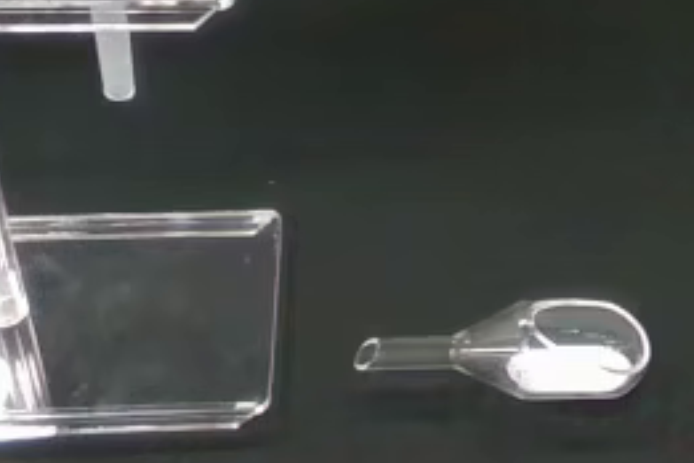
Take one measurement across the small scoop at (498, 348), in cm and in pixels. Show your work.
Real size ≈ 10.6 cm
Endpoints: (360, 348), (650, 348)
Size in the image = 650 - 360 = 290 px
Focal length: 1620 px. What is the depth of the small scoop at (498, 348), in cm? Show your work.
Distance from the camera = focal length · real size / size in the image = 1620 · 10.6 / 290 = 59.2 cm
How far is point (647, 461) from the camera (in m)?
0.57
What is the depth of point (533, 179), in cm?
66.6
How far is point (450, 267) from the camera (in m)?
0.63
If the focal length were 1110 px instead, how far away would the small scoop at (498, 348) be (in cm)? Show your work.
Distance from the camera = focal length · real size / size in the image = 1110 · 10.6 / 290 = 40.6 cm
